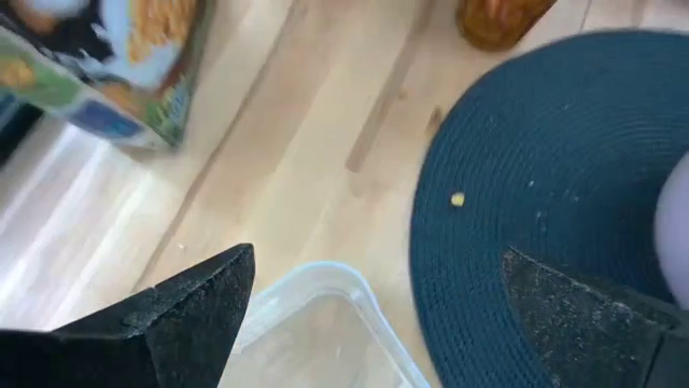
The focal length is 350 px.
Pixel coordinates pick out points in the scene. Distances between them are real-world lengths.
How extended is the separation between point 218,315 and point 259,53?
0.252m

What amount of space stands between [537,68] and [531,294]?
0.253 meters

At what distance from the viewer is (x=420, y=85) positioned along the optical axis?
10.93 inches

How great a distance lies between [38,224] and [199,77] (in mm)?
158

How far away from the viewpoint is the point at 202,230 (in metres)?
0.247

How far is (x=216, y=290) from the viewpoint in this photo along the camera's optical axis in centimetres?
8.1

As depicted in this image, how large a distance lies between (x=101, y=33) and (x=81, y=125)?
50 millimetres

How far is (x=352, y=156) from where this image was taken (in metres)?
0.262

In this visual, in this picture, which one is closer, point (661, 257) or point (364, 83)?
point (661, 257)

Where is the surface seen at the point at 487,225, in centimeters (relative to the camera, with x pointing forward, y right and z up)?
(24.6, 9.9, -2.0)

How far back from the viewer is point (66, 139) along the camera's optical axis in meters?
0.263

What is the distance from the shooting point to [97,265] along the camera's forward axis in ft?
0.787

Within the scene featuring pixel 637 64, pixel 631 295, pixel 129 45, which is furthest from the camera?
pixel 637 64

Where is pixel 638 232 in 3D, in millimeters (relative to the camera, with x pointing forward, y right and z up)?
(248, 210, -25)

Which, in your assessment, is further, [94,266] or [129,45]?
[94,266]

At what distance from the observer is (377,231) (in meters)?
0.247

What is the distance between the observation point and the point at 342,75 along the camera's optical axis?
10.98 inches

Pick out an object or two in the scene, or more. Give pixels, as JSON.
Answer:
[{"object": "clear tub", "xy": [312, 334]}]
